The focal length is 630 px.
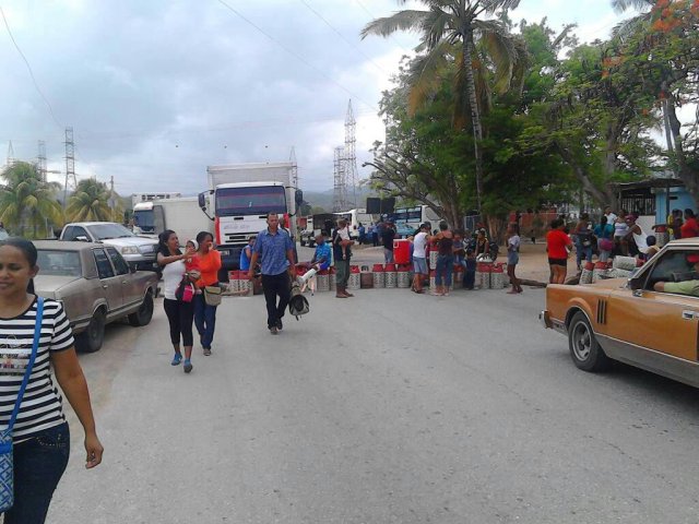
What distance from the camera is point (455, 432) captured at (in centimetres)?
515

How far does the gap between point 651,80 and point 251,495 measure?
11.8 meters

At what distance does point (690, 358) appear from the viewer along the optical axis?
17.3ft

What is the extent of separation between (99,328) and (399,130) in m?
26.9

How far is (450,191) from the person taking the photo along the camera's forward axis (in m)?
33.4

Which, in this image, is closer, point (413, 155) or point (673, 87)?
point (673, 87)

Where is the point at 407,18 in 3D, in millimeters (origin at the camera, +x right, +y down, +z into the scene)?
(1983, -8283, 21531)

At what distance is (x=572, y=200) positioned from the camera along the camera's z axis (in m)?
30.5

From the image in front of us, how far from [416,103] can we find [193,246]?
1586 cm

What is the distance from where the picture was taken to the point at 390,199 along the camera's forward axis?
139 feet

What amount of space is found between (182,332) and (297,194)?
11.5 meters

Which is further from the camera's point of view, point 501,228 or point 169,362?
point 501,228

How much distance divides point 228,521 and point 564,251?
1113 cm

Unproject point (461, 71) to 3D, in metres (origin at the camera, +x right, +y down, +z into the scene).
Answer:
(4.08, -6.94, 23.11)

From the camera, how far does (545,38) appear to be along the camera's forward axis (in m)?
33.8

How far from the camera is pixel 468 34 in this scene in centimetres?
2181

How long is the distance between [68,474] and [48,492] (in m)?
2.11

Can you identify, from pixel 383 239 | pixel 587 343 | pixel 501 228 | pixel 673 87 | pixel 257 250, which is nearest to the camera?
pixel 587 343

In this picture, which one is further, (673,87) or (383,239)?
(383,239)

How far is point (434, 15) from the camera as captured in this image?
21484mm

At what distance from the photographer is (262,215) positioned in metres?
18.1

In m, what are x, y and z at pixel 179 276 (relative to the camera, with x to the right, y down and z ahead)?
(-2.01, 0.17, 7.53)

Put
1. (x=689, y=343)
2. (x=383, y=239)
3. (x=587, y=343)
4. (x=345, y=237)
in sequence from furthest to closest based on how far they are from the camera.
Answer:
(x=383, y=239) → (x=345, y=237) → (x=587, y=343) → (x=689, y=343)
